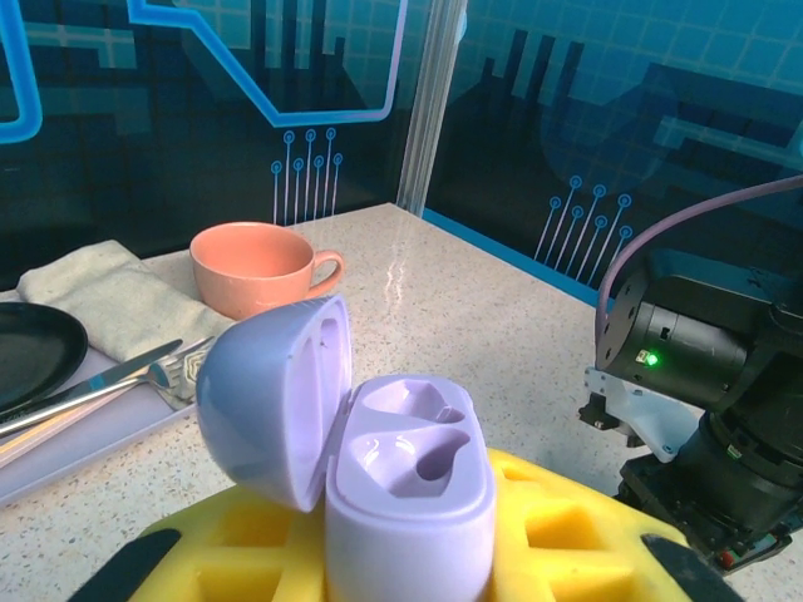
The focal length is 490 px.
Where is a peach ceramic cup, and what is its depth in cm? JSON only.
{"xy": [252, 266], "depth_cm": 52.6}
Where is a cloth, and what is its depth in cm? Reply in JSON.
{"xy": [129, 310], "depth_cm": 44.5}
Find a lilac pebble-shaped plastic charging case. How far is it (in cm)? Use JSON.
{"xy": [392, 445], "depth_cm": 6.6}
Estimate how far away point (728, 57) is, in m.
0.54
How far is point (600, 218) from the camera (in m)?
0.69
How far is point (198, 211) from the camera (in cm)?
60.4
